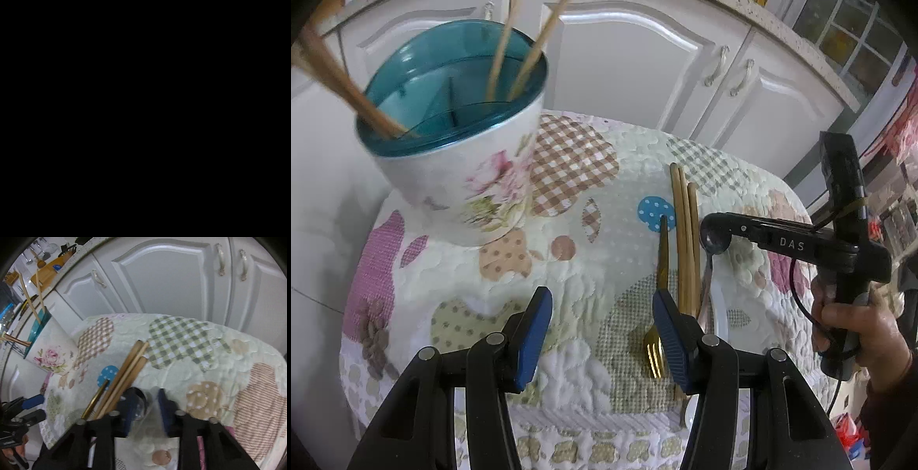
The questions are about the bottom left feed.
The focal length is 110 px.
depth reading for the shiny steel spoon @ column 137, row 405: 10 centimetres.
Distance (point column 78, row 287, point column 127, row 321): 48 centimetres.
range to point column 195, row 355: 13 centimetres.
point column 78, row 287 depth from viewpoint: 39 centimetres.
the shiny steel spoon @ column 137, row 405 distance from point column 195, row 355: 9 centimetres.
